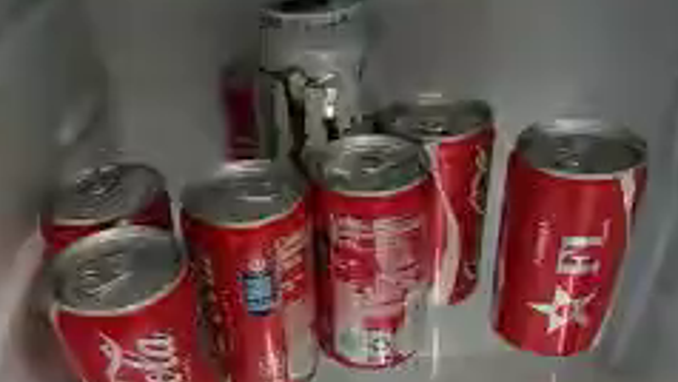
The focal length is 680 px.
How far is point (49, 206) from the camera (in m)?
0.300
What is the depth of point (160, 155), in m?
0.466
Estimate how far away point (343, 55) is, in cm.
31.8
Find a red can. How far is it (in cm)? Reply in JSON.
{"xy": [574, 175], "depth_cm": 28.2}
